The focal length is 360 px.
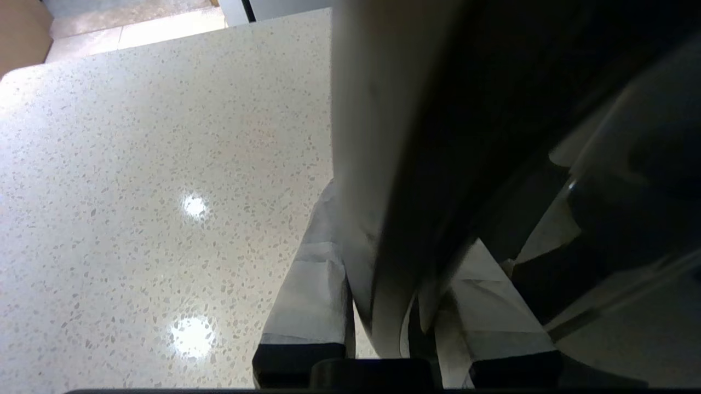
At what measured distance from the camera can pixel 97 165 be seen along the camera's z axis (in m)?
0.306

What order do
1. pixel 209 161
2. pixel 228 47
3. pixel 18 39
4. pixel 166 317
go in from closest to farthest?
pixel 166 317, pixel 209 161, pixel 228 47, pixel 18 39

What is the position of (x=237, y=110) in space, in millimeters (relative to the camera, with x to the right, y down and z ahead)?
(-101, -81, 315)

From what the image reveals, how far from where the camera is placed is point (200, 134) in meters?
0.308

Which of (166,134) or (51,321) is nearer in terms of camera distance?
(51,321)

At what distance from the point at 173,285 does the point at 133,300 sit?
2.9cm

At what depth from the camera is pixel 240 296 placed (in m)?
0.236

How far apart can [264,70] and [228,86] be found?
0.121 feet

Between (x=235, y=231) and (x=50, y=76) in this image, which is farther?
(x=50, y=76)

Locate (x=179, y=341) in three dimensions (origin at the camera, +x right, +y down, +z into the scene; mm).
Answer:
(-110, 90, 227)

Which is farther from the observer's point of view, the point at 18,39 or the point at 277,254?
the point at 18,39

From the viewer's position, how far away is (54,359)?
0.231 m

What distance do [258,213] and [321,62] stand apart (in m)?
0.159

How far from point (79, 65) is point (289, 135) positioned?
26.7 centimetres

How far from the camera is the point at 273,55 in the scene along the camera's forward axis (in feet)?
1.126

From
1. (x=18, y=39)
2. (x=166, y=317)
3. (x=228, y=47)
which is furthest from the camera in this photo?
(x=18, y=39)

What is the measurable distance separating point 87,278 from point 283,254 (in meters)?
0.146

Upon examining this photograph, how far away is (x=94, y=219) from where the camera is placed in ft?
0.919

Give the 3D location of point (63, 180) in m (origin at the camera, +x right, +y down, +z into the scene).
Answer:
(-0.248, -0.017, 0.303)

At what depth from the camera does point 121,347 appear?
23.0 cm

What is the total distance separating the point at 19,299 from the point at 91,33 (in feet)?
7.676

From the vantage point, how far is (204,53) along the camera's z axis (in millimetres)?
357

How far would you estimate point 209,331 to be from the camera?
228 millimetres
